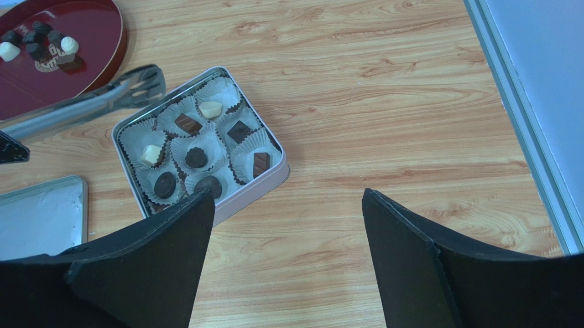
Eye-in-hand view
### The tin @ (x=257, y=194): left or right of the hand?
Left

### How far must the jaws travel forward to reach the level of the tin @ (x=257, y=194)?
12.7cm

